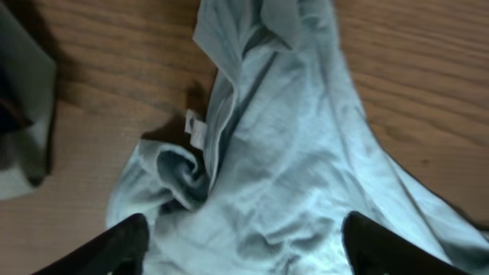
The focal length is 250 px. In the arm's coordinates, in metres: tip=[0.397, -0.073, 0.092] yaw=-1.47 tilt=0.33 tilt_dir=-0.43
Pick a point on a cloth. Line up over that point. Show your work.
Cloth: at (27, 67)
Where the gripper would land: (225, 165)
Offset right in the picture ~ -0.116 m
Offset up in the picture ~ 0.064 m
Picture right, in the arm's axes = (cos(yaw), sin(yaw)) = (cos(-1.47), sin(-1.47)) = (0.101, -0.995)
Picture up, in the arm's axes = (-sin(yaw), cos(yaw)) = (0.995, 0.101)
Move = offset right * picture right + offset up * picture up = -0.116 * (0.101, -0.995) + 0.064 * (0.995, 0.101) = (0.052, 0.122) m
Target = tip + move = (0.397, -0.073) + (0.052, 0.122) = (0.449, 0.049) m
Length of the move = sqrt(0.052**2 + 0.122**2) = 0.133 m
Already lined up (within 0.02 m)? 0.133 >= 0.02, so no
